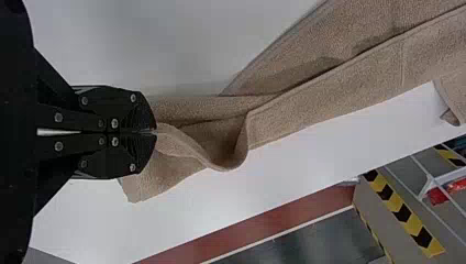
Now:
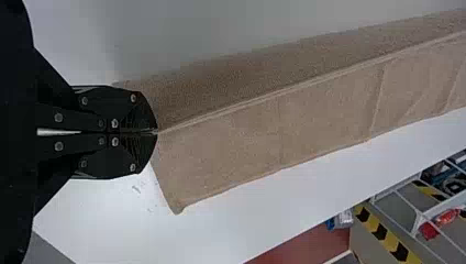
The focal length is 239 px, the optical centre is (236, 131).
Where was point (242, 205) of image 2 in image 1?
[197, 178]
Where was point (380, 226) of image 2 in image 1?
[387, 186]
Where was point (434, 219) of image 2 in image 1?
[446, 185]
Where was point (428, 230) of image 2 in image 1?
[436, 195]
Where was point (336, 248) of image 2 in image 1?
[340, 202]
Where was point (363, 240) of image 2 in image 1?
[367, 199]
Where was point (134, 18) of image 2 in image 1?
out of view
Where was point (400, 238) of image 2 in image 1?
[405, 200]
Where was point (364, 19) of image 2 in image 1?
out of view
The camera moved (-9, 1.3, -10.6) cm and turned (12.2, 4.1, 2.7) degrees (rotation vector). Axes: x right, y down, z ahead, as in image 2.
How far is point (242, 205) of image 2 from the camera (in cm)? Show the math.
Match in image 1: (197, 178)
Lens distortion: small
Without the rotation = (197, 178) rotated by (-12.2, -4.1, -2.7) degrees = (179, 238)
Disparity in x = 179 - 242 = -63 px
Pixels from centre = 179 - 236 = -57 px
Depth = (focal length × move right - pixels from centre × move ahead) / disparity = (239 × (-9) - (-57) × (-10.6)) / (-63) = (-2151 - 604.2) / (-63) = -2755.2 / (-63) = 43.7 cm
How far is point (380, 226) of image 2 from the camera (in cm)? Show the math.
Match in image 1: (387, 186)
Lens distortion: small
Without the rotation = (387, 186) rotated by (-12.2, -4.1, -2.7) degrees = (377, 232)
Disparity in y = 232 - 226 = 6 px, too small to triangulate
Estimated depth ≈ 200.3 cm
